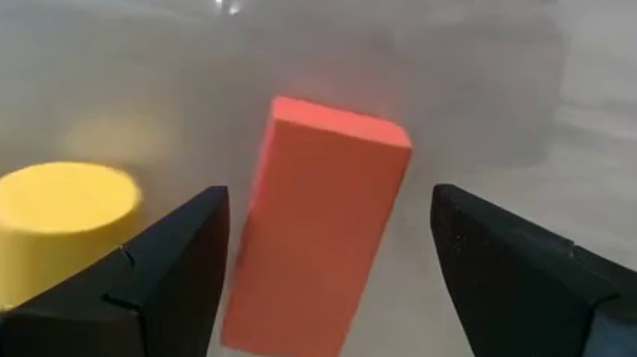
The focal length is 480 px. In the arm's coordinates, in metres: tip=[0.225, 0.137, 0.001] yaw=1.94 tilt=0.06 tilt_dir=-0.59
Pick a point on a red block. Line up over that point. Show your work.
Red block: at (320, 235)
Spot straight below the gripper: (342, 208)
Offset right in the picture ≈ -0.006 m
Offset up in the picture ≈ -0.003 m
Picture right, in the arm's axes = (cos(yaw), sin(yaw)) = (cos(1.94), sin(1.94)) = (-0.361, 0.933)
Picture up, in the arm's axes = (-sin(yaw), cos(yaw)) = (-0.933, -0.361)
Move = offset right × picture right + offset up × picture up = -0.006 × (-0.361, 0.933) + (-0.003) × (-0.933, -0.361) = (0.005, -0.005) m
Target = tip + move = (0.225, 0.137) + (0.005, -0.005) = (0.230, 0.132) m
Length of the move = √(0.005² + (-0.005)²) = 0.007 m
Already lined up (within 0.02 m)? 0.007 < 0.02, so yes
